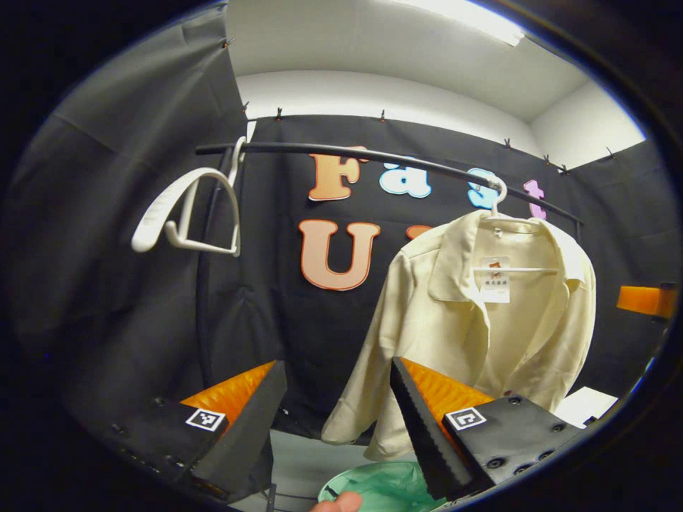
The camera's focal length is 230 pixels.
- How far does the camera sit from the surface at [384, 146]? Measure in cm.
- It's roughly 95.8 centimetres from the lens.
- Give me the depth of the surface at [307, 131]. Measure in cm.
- I'd estimate 96.3 centimetres.
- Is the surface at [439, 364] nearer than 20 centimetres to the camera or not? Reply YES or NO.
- NO
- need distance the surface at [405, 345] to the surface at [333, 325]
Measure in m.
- Close to 0.654 metres.
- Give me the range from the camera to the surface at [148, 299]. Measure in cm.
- Close to 44.8 centimetres.
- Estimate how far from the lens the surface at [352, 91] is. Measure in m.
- About 1.100 metres from the camera.
